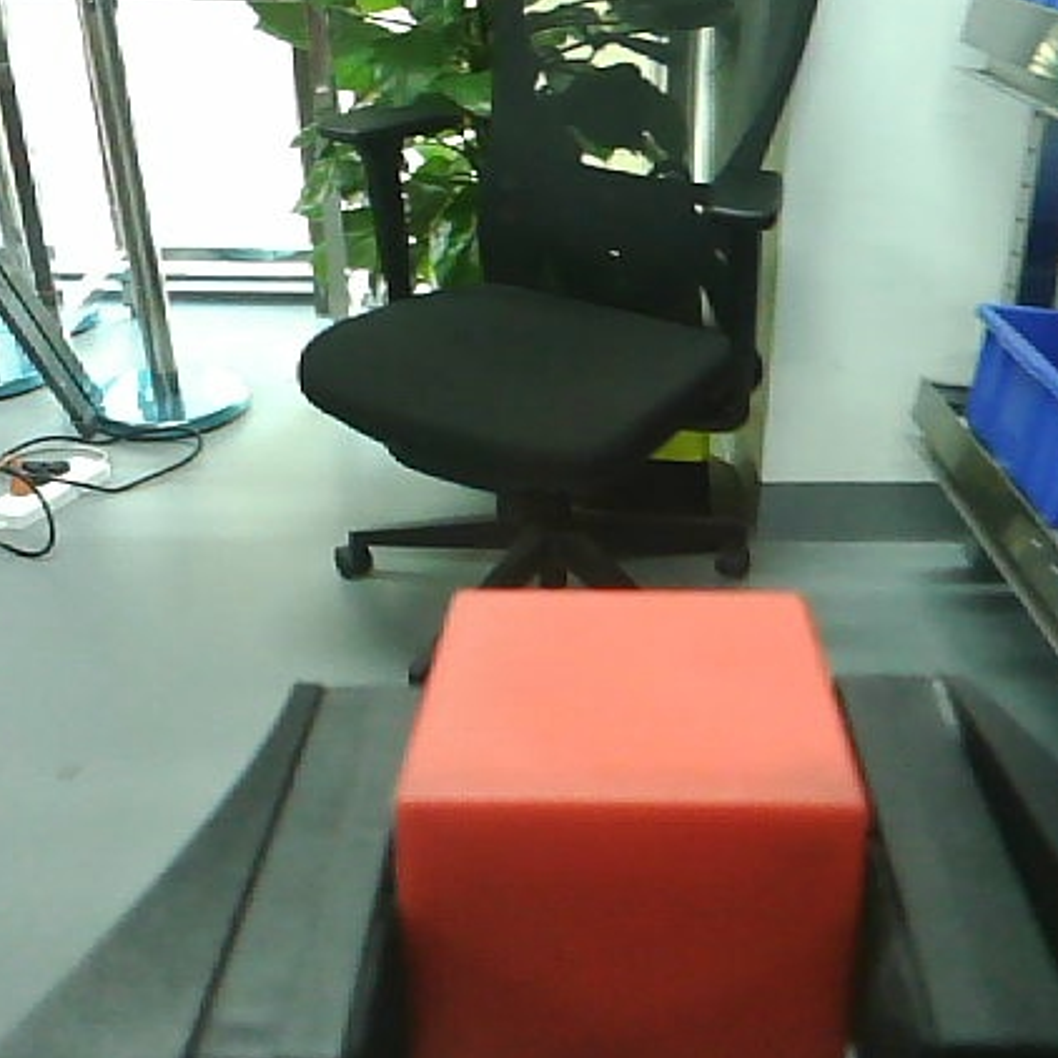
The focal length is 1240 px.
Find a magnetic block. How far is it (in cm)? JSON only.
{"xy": [633, 816], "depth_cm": 8.0}
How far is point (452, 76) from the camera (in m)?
1.995
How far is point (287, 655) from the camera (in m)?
1.738
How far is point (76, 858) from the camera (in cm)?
138.4
